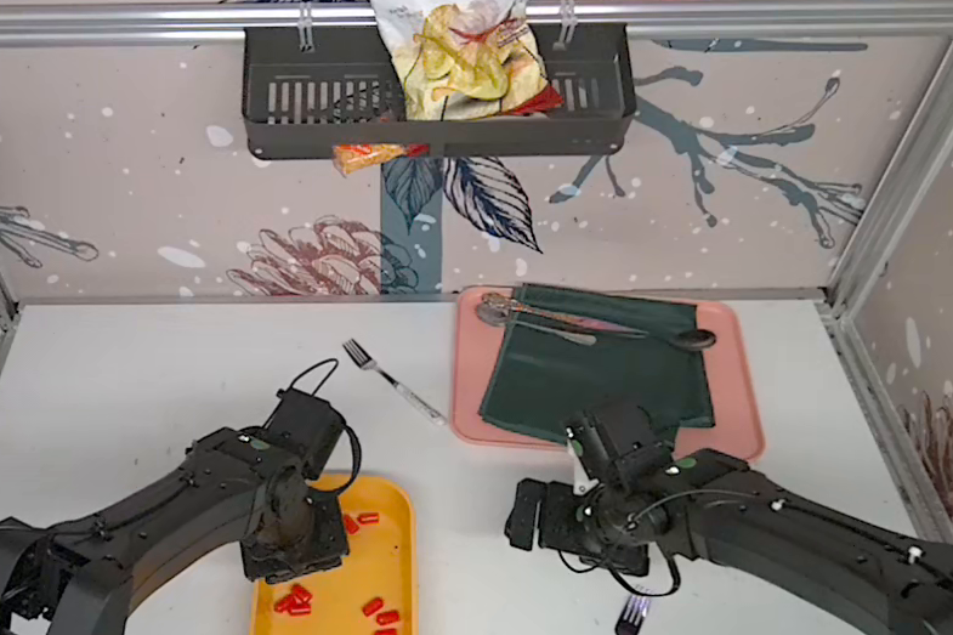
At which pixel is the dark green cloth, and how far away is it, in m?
(542, 380), 1.149 m
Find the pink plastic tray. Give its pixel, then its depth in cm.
(733, 435), 107.9 cm
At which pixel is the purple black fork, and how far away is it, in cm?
(634, 613), 92.8 cm
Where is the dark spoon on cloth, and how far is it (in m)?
(501, 307), 1.206 m
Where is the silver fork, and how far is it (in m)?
(435, 414), 1.101 m
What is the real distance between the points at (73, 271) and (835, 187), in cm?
104.9
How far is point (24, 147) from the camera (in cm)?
111.6
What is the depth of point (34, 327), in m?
1.23
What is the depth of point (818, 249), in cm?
124.0
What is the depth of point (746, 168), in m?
1.15
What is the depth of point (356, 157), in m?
0.91
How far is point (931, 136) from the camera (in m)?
1.04
